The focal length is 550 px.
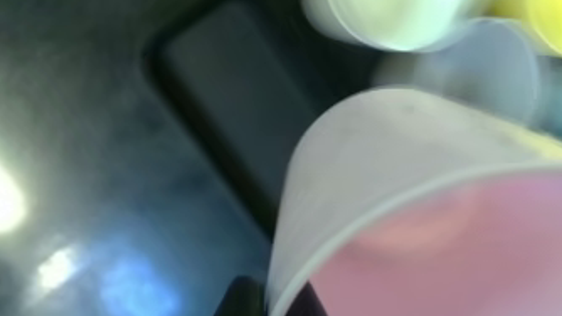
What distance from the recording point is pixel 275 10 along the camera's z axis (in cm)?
34.0

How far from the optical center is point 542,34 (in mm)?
298

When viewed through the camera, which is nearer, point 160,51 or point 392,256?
point 392,256

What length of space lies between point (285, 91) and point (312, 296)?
26.7cm

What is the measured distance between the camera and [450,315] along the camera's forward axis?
146 millimetres

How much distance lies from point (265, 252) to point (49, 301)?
0.138 m

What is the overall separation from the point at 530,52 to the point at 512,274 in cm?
18.9

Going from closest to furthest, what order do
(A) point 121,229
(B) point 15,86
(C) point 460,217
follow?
1. (C) point 460,217
2. (B) point 15,86
3. (A) point 121,229

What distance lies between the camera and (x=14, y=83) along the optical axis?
0.305 metres

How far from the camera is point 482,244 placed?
0.149 meters

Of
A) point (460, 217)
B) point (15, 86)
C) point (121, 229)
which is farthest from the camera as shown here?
point (121, 229)

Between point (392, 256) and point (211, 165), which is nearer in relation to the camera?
point (392, 256)

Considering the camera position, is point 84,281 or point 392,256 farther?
point 84,281

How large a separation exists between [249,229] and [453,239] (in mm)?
215

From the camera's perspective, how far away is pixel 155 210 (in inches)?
13.31

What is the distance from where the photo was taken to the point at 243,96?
343 millimetres

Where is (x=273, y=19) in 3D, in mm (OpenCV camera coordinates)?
(-5, -87, 341)

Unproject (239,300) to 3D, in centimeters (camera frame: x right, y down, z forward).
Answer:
(-0.7, 2.3, 8.7)

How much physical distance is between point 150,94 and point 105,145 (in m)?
0.041

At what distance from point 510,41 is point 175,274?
23.8 centimetres

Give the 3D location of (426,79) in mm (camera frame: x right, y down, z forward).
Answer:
(78, -43, 303)

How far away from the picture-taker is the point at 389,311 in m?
0.147

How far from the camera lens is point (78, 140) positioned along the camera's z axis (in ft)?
1.047
